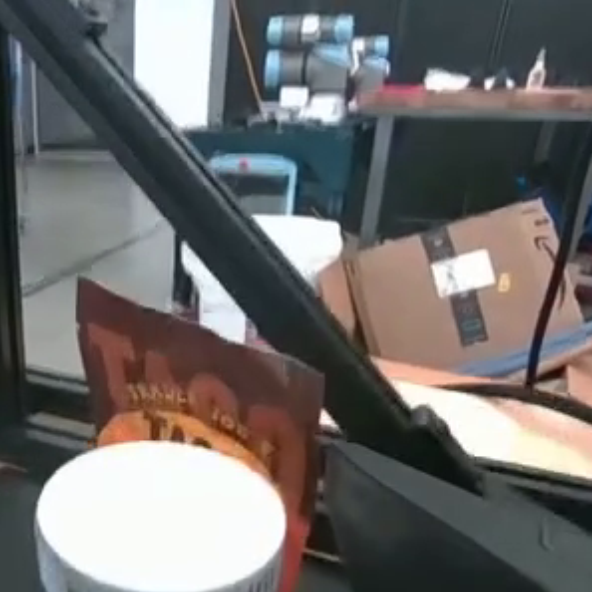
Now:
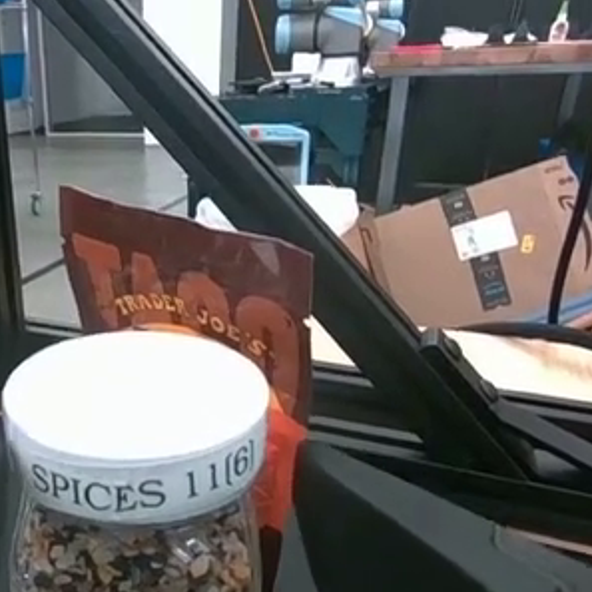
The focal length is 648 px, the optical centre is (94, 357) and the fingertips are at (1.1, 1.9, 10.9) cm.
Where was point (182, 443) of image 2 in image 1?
[208, 577]
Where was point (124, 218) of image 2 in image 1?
[140, 316]
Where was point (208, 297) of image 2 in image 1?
[219, 398]
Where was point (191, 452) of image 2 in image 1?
[217, 588]
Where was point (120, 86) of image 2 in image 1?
[119, 151]
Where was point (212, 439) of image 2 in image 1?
[236, 574]
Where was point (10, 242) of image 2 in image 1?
[14, 291]
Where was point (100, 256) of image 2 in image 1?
[114, 345]
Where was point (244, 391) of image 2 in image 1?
[263, 520]
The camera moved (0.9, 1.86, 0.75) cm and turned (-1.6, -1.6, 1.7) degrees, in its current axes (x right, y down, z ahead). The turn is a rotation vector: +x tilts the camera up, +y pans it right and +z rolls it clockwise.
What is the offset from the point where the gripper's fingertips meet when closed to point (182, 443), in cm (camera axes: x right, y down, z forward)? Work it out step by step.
Same point in image 1: (208, 577)
Lens distortion: small
With the camera's turn undone = (208, 577) rotated by (1.6, 1.6, -1.7) degrees = (232, 554)
Parallax in y = 554 − 443 = 111 px
Pixels from centre = 554 − 357 = 197 px
Depth = (focal length × move down − pixels from centre × move ahead) / parallax = (648 × 1.86 − 197 × 0.75) / 111 = (1205.28 − 147.75) / 111 = 1057.53 / 111 = 9.5 cm
Right of the camera = (x − centre x) × depth / focal length = (182 − 94) × 9.5 / 648 = 1.3 cm
Down from the camera = (y − centre y) × depth / focal length = (443 − 357) × 9.5 / 648 = 1.3 cm
Offset = (right, down, depth) − fingertips = (1.3, 1.3, 9.5) − (1.1, 1.9, 10.9) = (0.2, -0.6, -1.4) cm
Between the fingers? maybe
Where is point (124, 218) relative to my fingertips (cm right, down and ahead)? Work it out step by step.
Same point in image 1: (140, 316)
Lens distortion: small
With the camera's turn undone = (140, 316) rotated by (1.6, 1.6, -1.7) degrees = (157, 296)
Parallax in y = 296 − 218 = 78 px
Pixels from centre = 296 − 357 = -61 px
Depth = (focal length × move down − pixels from centre × move ahead) / parallax = (648 × 1.86 − (-61) × 0.75) / 78 = (1205.28 − (-45.75)) / 78 = 1251.03 / 78 = 16.0 cm
Right of the camera = (x − centre x) × depth / focal length = (124 − 94) × 16.0 / 648 = 0.7 cm
Down from the camera = (y − centre y) × depth / focal length = (218 − 357) × 16.0 / 648 = -3.4 cm
Offset = (right, down, depth) − fingertips = (0.7, -3.4, 16.0) − (1.1, 1.9, 10.9) = (-0.4, -5.3, 5.1) cm
Between the fingers? no
